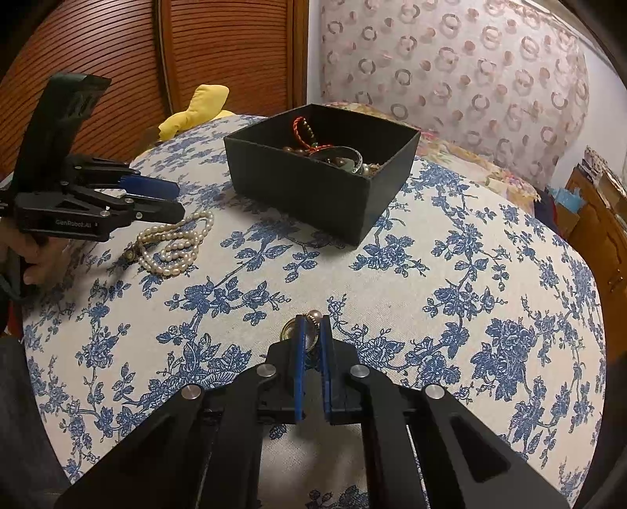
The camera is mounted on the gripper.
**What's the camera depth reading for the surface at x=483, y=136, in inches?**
about 52.5in

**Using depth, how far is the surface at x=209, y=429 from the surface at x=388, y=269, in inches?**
about 5.4in

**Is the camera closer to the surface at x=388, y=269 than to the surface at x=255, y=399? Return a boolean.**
false

